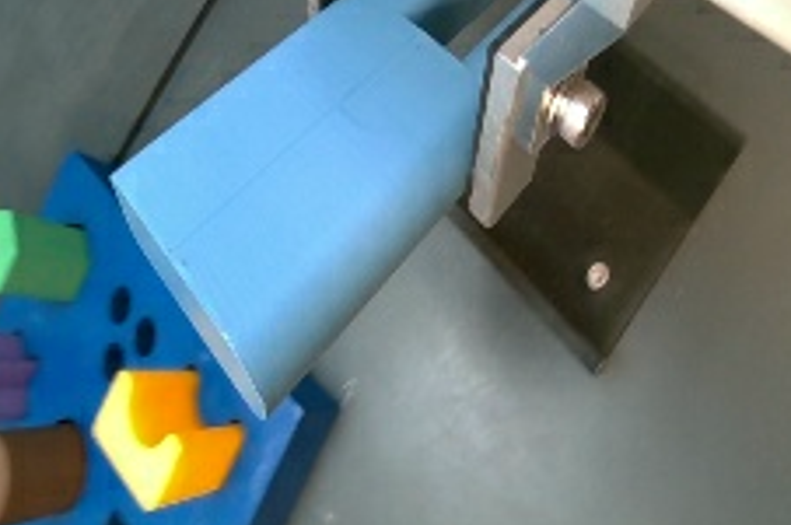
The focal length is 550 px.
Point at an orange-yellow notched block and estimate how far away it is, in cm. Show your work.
Position in the image: (152, 425)
Edge pixels: (118, 472), (197, 408)
Apparent size = √((197 − 118)² + (472 − 408)²) = 102 px
Real size ≈ 5.1 cm
Depth = focal length × real size ÷ apparent size = 550 × 5.1 ÷ 102 = 27.5 cm
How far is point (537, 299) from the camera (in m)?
0.247
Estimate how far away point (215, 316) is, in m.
0.107
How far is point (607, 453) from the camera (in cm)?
28.1
